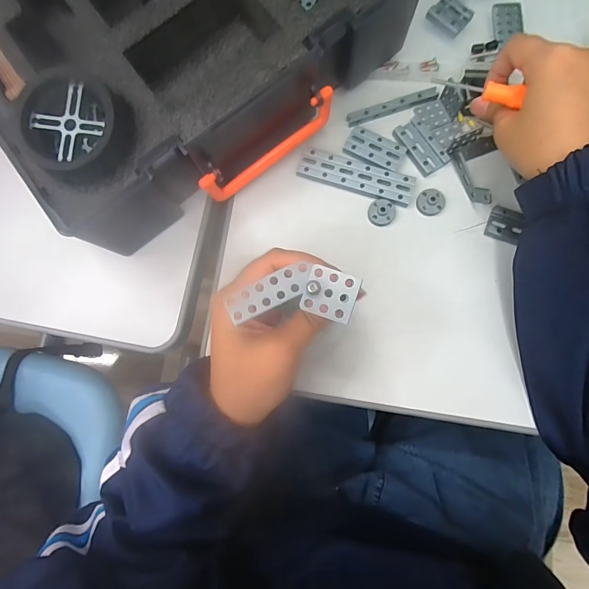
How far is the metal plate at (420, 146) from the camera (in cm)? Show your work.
Edges: (401, 125), (436, 171)
Actual size: about 4.8 cm
Size in the image = sqrt((436 - 401)^2 + (171 - 125)^2) = 58 px
Focal length: about 350 px
Depth = focal length * actual size / size in the image = 350 * 4.8 / 58 = 29.0 cm
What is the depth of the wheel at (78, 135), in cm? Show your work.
Edges: (19, 130), (136, 130)
Actual size: about 7.5 cm
Size in the image = 136 - 19 = 117 px
Depth = focal length * actual size / size in the image = 350 * 7.5 / 117 = 22.4 cm
